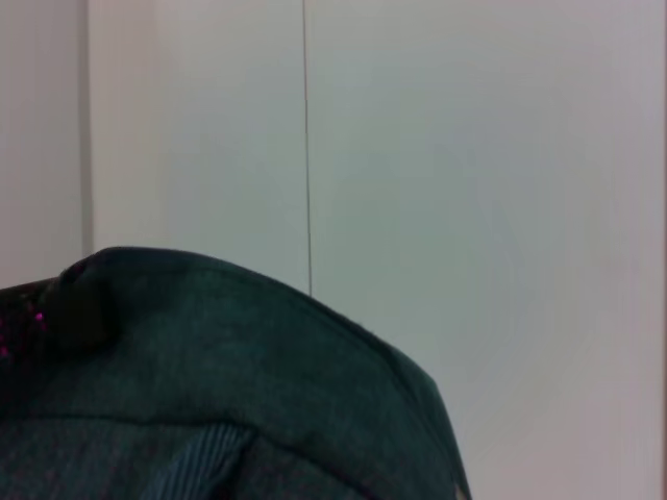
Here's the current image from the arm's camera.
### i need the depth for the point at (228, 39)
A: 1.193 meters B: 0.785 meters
B

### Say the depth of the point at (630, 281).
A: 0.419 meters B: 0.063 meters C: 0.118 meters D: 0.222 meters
A

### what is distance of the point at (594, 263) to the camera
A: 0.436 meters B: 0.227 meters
A

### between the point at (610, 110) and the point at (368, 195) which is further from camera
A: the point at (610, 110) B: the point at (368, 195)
B

